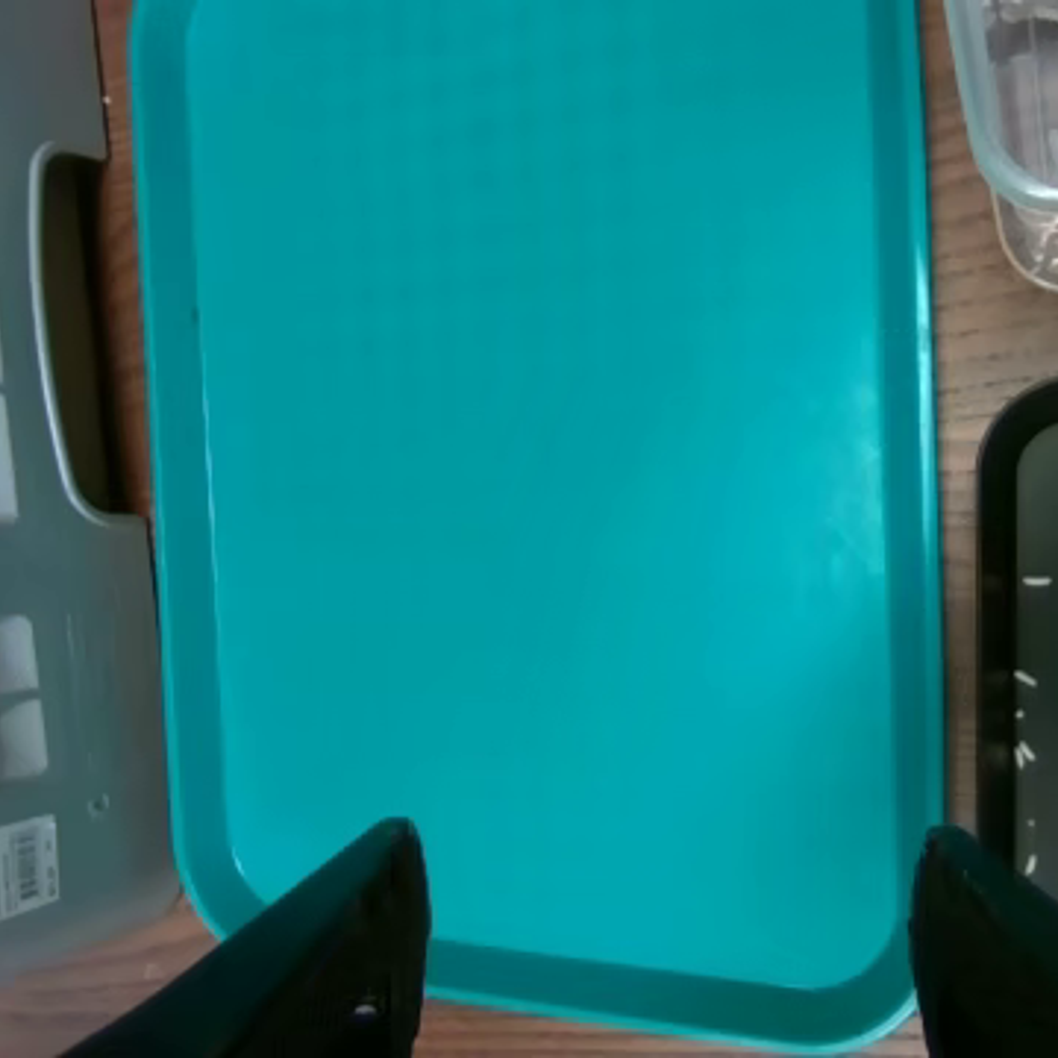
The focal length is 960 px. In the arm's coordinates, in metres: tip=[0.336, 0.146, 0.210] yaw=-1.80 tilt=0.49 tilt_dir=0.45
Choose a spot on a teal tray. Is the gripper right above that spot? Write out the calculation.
Teal tray: at (533, 233)
Where the gripper would land: (888, 604)
Error right in the image ~ -0.123 m
Error up in the image ~ 0.124 m
Image right, in the arm's axes = (cos(yaw), sin(yaw)) = (cos(-1.80), sin(-1.80)) = (-0.227, -0.974)
Image up, in the arm's axes = (-sin(yaw), cos(yaw)) = (0.974, -0.227)
Move = error right * image right + error up * image up = -0.123 * (-0.227, -0.974) + 0.124 * (0.974, -0.227) = (0.149, 0.092) m
New position = tip + move = (0.336, 0.146) + (0.149, 0.092) = (0.485, 0.238) m
Distance to move = sqrt(0.149**2 + 0.092**2) = 0.175 m
Lined up (within 0.02 m)? 0.175 >= 0.02, so no
